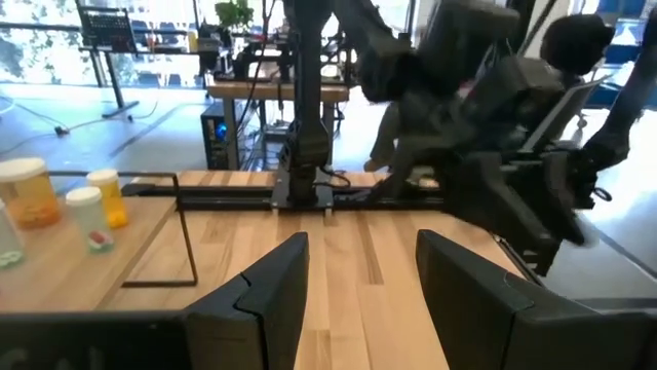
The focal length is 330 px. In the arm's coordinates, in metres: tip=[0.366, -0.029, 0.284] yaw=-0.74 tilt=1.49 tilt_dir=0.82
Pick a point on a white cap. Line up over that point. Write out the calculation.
White cap: pixel (85, 195)
Spot straight below the gripper: below the picture
Error right in the picture ~ -0.234 m
Error up in the picture ~ 0.182 m
Picture right, in the arm's axes = (cos(yaw), sin(yaw)) = (cos(-0.74), sin(-0.74)) = (0.738, -0.674)
Picture up, in the arm's axes = (-sin(yaw), cos(yaw)) = (0.674, 0.738)
Move = error right * picture right + error up * picture up = -0.234 * (0.738, -0.674) + 0.182 * (0.674, 0.738) = (-0.050, 0.292) m
Target = tip + move = (0.366, -0.029) + (-0.050, 0.292) = (0.316, 0.263) m
Length of the move = sqrt((-0.050)**2 + 0.292**2) = 0.296 m
Lined up before the move (within 0.02 m)? 0.296 >= 0.02, so no
